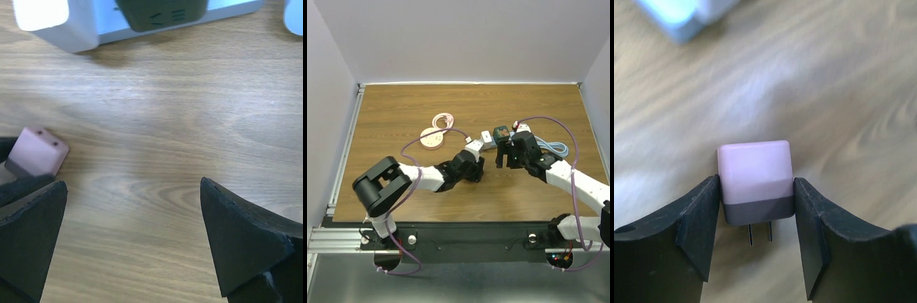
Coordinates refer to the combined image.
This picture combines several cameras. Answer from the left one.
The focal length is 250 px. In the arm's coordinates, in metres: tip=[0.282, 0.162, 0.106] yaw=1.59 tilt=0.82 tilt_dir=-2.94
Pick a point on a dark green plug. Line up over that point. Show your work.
Dark green plug: at (162, 12)
Where the gripper would land: (152, 168)
Gap right in the image ≈ 0.016 m
Gap up in the image ≈ 0.107 m
Image right, in the arm's axes = (cos(yaw), sin(yaw)) = (cos(1.59), sin(1.59)) = (-0.019, 1.000)
Image up, in the arm's axes = (-sin(yaw), cos(yaw)) = (-1.000, -0.019)
Move = gap right × image right + gap up × image up = 0.016 × (-0.019, 1.000) + 0.107 × (-1.000, -0.019) = (-0.107, 0.014) m
Target = tip + move = (0.282, 0.162) + (-0.107, 0.014) = (0.175, 0.176) m
Distance to move = √((-0.107)² + 0.014²) = 0.108 m
Lined up before moving (within 0.02 m)? 0.108 ≥ 0.02, so no
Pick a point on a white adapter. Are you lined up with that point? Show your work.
White adapter: at (42, 15)
Where the gripper would land: (152, 168)
Gap right in the image ≈ -0.051 m
Gap up in the image ≈ 0.100 m
Image right, in the arm's axes = (cos(yaw), sin(yaw)) = (cos(1.59), sin(1.59)) = (-0.019, 1.000)
Image up, in the arm's axes = (-sin(yaw), cos(yaw)) = (-1.000, -0.019)
Move = gap right × image right + gap up × image up = -0.051 × (-0.019, 1.000) + 0.100 × (-1.000, -0.019) = (-0.099, -0.053) m
Target = tip + move = (0.282, 0.162) + (-0.099, -0.053) = (0.183, 0.109) m
Distance to move = √((-0.099)² + (-0.053)²) = 0.112 m
Lined up (within 0.02 m)? 0.112 ≥ 0.02, so no
